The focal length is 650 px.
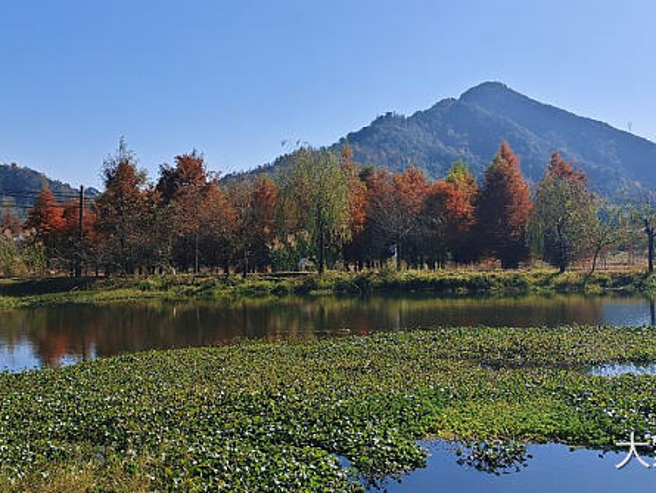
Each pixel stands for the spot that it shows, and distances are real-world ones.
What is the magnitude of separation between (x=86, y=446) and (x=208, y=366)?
6.50 meters

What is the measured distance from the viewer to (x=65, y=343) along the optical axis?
917 inches

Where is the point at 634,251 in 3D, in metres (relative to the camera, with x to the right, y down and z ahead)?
(29.05, 0.49, 61.72)

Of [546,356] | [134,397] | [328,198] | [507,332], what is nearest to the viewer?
[134,397]

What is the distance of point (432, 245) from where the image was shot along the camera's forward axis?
47.3 m

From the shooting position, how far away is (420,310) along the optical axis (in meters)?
30.4

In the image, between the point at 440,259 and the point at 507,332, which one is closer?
the point at 507,332

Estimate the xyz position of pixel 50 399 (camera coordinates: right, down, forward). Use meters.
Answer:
(-5.49, 3.02, 12.89)

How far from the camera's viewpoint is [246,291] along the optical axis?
129ft

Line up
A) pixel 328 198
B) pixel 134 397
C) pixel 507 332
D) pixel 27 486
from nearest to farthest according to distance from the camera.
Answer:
pixel 27 486 < pixel 134 397 < pixel 507 332 < pixel 328 198

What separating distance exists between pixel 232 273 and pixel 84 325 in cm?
1722

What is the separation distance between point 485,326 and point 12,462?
17.9m

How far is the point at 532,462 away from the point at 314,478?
3.69 meters

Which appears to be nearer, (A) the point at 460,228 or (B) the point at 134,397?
(B) the point at 134,397

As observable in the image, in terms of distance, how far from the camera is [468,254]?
47.9m

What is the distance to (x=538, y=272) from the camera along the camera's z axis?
134ft

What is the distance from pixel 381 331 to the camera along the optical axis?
24.0 m

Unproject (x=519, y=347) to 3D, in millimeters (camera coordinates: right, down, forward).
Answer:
(5625, 2962, 19115)

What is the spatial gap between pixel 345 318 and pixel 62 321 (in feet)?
41.4

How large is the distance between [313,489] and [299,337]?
47.9 feet

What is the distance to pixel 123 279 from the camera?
40.9 meters

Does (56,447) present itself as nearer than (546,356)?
Yes

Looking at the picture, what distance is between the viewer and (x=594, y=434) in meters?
11.1
